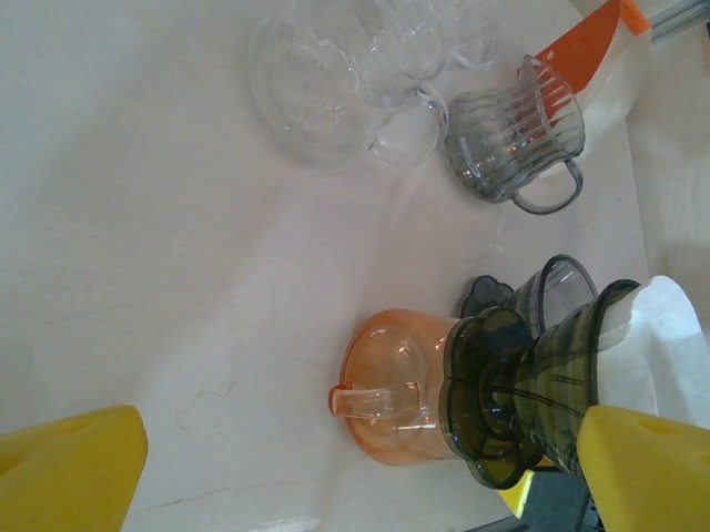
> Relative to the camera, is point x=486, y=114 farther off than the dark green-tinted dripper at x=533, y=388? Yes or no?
Yes.
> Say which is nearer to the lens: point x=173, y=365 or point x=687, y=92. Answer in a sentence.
Of point x=173, y=365 and point x=687, y=92, the lower depth value goes to point x=173, y=365.
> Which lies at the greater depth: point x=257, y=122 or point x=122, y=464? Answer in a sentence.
Of point x=257, y=122 and point x=122, y=464, the camera is farther from point x=257, y=122.
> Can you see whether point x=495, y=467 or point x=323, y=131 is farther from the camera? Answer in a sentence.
Of the pair point x=495, y=467 and point x=323, y=131, the one farther out is point x=323, y=131.
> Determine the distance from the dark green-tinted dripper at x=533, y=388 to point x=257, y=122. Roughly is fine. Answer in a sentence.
The distance of the dark green-tinted dripper at x=533, y=388 from point x=257, y=122 is about 224 mm.
